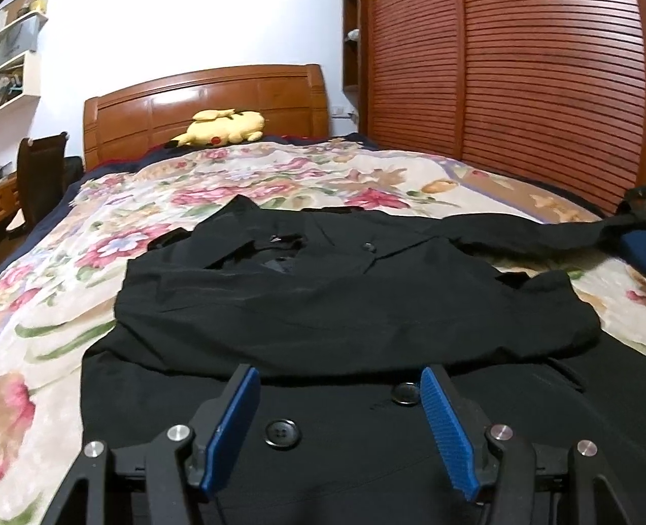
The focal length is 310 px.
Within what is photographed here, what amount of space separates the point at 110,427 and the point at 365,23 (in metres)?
1.827

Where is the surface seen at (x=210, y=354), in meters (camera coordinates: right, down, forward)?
(-0.092, 0.072, 0.234)

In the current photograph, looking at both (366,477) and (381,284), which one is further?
(381,284)

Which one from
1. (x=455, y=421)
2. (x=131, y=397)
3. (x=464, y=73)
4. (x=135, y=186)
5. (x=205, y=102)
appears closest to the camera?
(x=455, y=421)

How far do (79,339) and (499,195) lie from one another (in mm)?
775

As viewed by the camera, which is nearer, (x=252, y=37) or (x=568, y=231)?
(x=568, y=231)

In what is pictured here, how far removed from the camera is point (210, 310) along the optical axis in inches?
10.43

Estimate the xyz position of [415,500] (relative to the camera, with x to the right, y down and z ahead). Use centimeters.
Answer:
(4.7, 12.5, 12.4)

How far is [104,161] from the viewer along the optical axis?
134.4 cm

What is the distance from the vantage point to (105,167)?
126.0cm

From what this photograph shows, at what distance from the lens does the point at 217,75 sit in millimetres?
1492

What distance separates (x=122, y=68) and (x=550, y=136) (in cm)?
205.0

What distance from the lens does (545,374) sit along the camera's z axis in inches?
7.58

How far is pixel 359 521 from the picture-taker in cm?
11.9

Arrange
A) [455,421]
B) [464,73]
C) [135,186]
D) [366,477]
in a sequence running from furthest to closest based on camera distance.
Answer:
[135,186]
[464,73]
[366,477]
[455,421]

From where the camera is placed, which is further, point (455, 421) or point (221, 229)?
point (221, 229)

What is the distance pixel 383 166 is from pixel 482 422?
2.923ft

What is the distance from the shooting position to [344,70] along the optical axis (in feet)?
5.829

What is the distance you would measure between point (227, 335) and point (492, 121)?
1.011 meters

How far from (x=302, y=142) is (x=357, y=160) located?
0.674 meters

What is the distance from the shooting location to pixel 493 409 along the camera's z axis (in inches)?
6.81

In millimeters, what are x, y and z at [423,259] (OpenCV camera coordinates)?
(123, -5, 370)

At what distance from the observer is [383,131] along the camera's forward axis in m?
1.455
